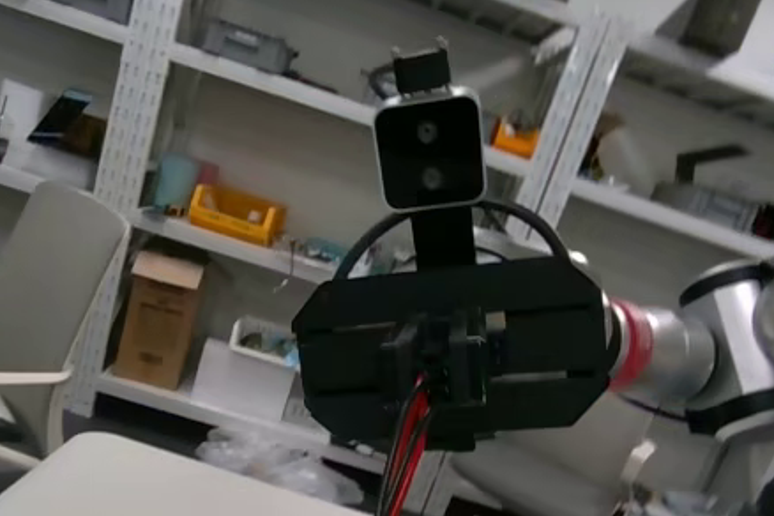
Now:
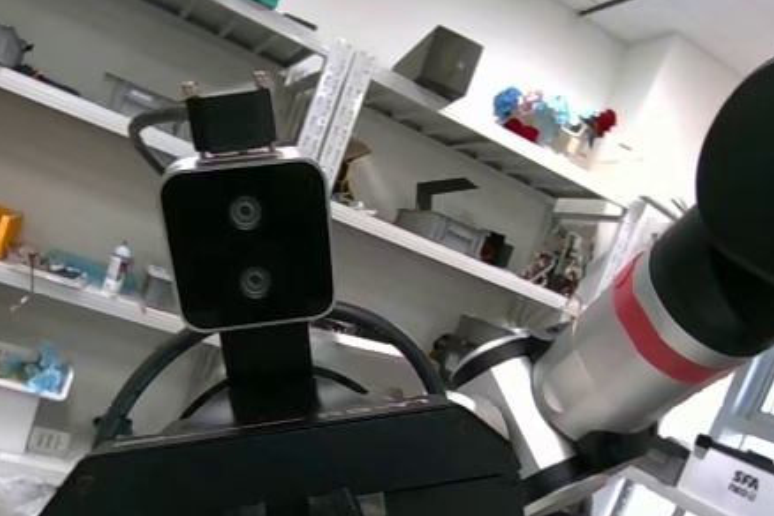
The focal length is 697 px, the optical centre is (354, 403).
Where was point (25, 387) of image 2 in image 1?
[283, 362]
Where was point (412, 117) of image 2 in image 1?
[676, 82]
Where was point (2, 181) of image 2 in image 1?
[271, 177]
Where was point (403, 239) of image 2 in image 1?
[657, 214]
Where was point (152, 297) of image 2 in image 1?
hidden
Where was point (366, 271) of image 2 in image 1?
[615, 250]
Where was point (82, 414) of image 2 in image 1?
hidden
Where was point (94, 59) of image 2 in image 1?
[352, 58]
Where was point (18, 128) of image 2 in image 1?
[285, 128]
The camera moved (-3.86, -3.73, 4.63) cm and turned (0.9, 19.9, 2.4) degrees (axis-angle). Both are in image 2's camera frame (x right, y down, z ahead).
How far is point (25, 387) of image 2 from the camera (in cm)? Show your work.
Same point in image 1: (283, 362)
Lens distortion: small
With the camera's turn undone = (283, 362) rotated by (-0.9, -19.9, -2.4) degrees = (17, 378)
Parallax in y = 378 - 387 = -9 px, too small to triangulate
Estimated depth ≈ 239.8 cm
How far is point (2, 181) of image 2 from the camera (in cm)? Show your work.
Same point in image 1: (271, 177)
Lens distortion: small
With the camera's turn undone = (271, 177) rotated by (-0.9, -19.9, -2.4) degrees = (-6, 174)
Parallax in x = -6 - 2 = -8 px, too small to triangulate
Estimated depth ≈ 256.3 cm
